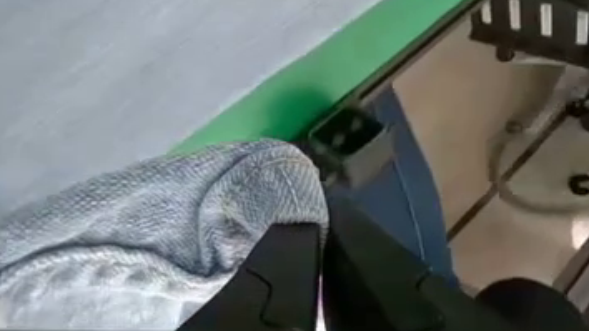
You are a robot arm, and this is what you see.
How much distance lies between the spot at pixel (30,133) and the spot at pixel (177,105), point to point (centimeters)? around 8.6 centimeters
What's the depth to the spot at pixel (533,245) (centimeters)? around 302.5 centimeters
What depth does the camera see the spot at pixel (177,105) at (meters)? around 0.320 meters
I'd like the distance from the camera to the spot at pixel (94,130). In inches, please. around 11.5 inches
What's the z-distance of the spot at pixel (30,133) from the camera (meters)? around 0.270 meters
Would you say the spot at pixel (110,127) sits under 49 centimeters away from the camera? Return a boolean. true
